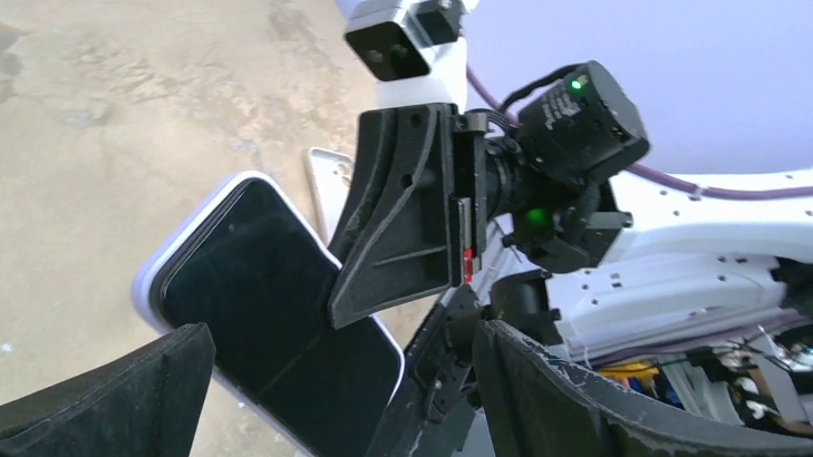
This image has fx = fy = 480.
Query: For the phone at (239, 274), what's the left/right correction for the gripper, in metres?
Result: Estimate: 0.044 metres left.
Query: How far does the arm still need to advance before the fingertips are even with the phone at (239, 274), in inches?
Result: Estimated 1.6 inches.
